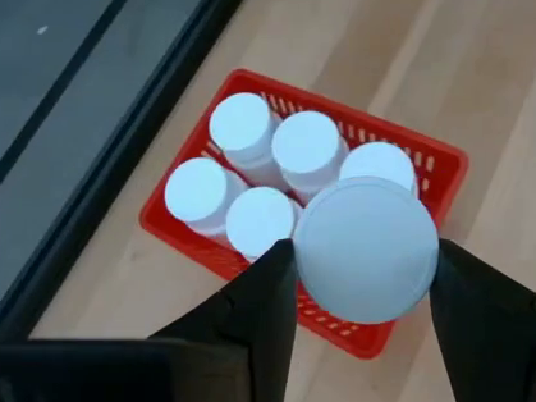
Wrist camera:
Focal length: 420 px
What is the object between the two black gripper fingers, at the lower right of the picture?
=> A white bottle
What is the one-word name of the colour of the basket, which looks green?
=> Red
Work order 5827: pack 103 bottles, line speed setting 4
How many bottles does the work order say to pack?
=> The work order says to pack 103 bottles.
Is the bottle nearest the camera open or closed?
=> It is closed, with its lid on.
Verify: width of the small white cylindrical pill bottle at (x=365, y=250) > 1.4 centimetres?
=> yes
